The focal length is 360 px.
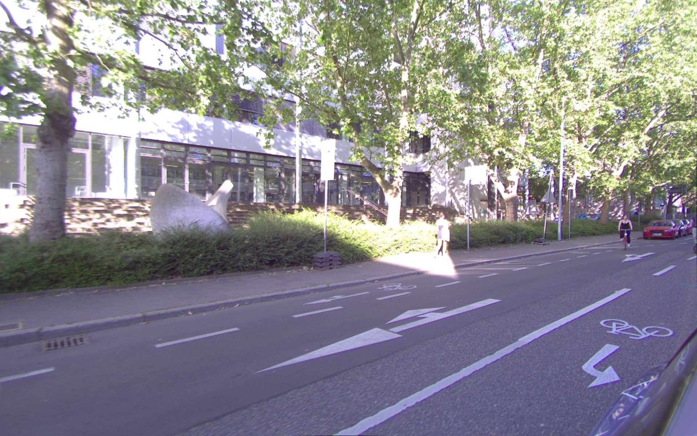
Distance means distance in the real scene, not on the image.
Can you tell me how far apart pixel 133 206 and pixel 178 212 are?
7241mm

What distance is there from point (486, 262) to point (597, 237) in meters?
16.8

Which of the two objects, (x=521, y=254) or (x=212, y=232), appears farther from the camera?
(x=521, y=254)

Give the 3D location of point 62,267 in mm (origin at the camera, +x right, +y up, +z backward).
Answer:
(-5213, -947, -6674)

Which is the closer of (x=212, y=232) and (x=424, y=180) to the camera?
(x=212, y=232)

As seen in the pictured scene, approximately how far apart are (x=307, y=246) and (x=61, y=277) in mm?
5446

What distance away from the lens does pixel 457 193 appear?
30.7 meters

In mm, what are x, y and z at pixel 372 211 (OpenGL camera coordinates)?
(1811, 127, -22762)

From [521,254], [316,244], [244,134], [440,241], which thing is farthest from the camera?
[244,134]

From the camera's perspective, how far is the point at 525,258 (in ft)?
44.7

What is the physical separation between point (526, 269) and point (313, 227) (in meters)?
6.29

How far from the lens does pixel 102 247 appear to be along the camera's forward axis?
7.60 meters

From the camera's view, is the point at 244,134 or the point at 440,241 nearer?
the point at 440,241

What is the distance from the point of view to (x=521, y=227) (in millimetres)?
18659

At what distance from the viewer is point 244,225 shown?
9.51m

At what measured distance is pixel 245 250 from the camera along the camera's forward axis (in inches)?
360

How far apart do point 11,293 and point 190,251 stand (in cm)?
299

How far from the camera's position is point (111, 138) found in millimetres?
18919

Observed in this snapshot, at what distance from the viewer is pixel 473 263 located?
1203 centimetres

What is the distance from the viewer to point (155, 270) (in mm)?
7737

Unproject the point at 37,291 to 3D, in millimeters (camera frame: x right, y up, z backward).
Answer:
(-5392, -1316, -6334)

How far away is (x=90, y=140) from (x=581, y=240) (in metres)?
28.9

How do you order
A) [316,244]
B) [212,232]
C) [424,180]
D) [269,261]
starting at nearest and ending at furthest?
1. [212,232]
2. [269,261]
3. [316,244]
4. [424,180]
